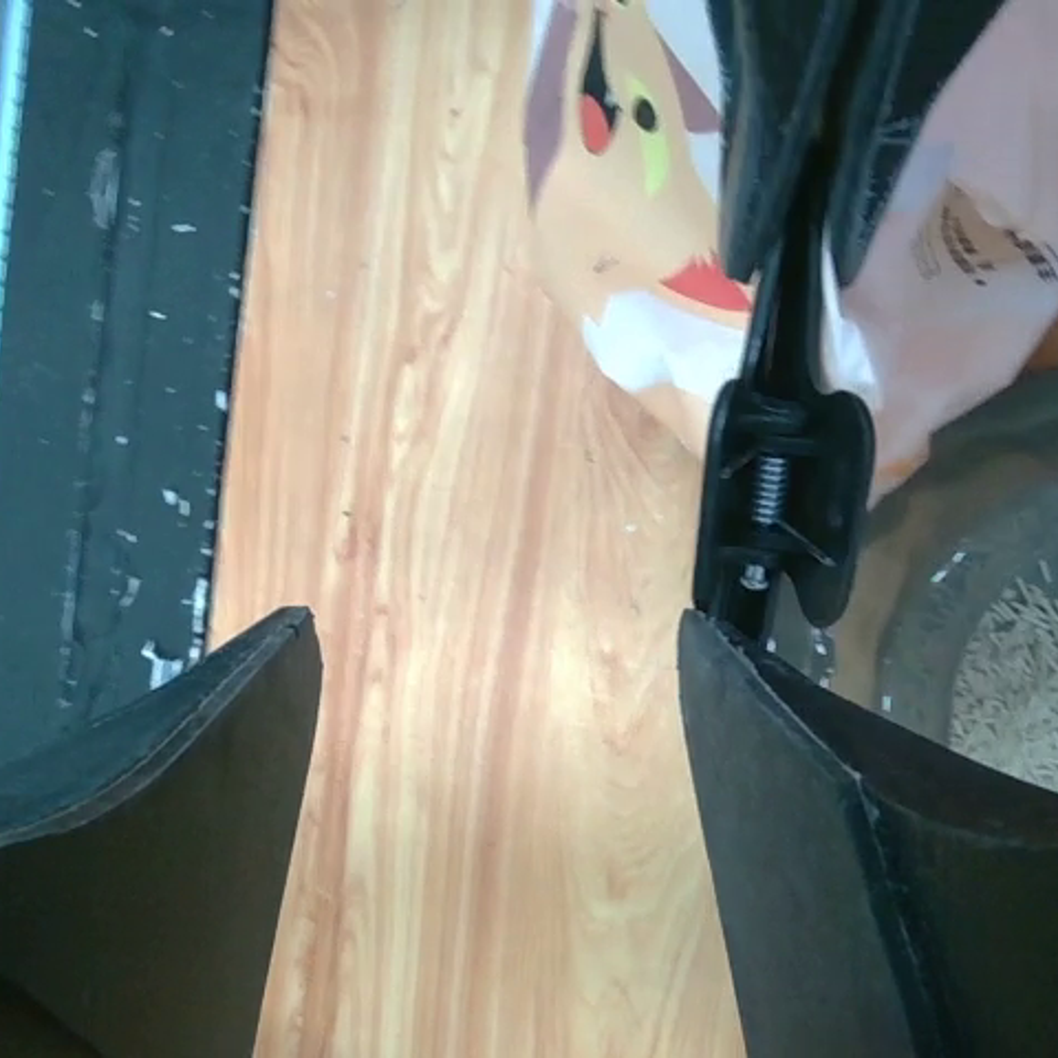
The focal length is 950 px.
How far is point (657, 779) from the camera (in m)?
0.311
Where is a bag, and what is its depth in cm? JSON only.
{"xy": [977, 263], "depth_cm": 19.7}
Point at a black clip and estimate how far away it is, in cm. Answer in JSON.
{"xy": [790, 468], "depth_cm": 14.3}
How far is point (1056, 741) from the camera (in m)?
0.266
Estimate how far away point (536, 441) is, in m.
0.325
